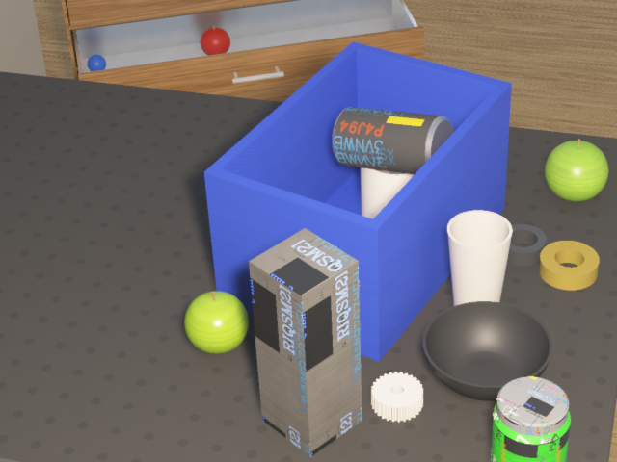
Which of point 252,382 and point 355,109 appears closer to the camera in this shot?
point 252,382

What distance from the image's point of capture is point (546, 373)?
1.356 meters

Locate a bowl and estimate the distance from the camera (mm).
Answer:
[486,347], 1379 mm

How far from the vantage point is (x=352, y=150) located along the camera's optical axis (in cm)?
147.3

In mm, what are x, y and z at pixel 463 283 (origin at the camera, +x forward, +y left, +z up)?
(1381, -158, -54)

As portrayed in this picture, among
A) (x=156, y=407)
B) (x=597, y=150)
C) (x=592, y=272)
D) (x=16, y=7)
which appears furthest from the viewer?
(x=16, y=7)

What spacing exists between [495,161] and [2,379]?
0.581 meters

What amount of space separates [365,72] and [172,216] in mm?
282

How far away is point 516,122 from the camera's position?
11.252 feet

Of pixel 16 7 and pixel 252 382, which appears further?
pixel 16 7

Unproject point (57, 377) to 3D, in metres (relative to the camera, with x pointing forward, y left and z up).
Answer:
(1.380, 0.256, -0.150)

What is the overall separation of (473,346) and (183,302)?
1.045 feet

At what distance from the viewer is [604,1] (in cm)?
392.3

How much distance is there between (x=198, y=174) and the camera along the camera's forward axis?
1.661 metres

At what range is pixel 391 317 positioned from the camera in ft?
4.508

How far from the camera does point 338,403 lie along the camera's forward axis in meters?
1.271

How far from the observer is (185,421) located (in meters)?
1.323

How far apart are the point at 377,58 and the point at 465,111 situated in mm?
118
